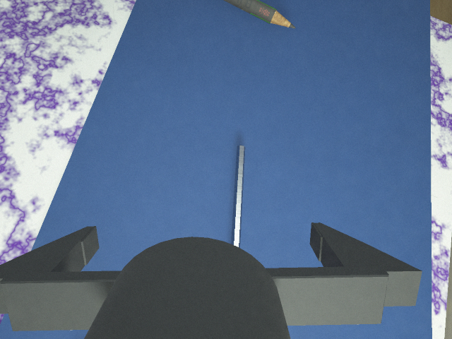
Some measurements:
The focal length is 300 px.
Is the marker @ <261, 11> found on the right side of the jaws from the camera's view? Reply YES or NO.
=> YES.
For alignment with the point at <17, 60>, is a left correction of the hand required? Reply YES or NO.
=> YES.
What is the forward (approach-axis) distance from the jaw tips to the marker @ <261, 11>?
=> Looks like 164 mm.
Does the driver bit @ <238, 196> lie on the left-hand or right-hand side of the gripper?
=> Should be right.
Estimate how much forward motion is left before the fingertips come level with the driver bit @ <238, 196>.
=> Approximately 71 mm.
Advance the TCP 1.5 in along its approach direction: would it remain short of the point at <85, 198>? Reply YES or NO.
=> YES.
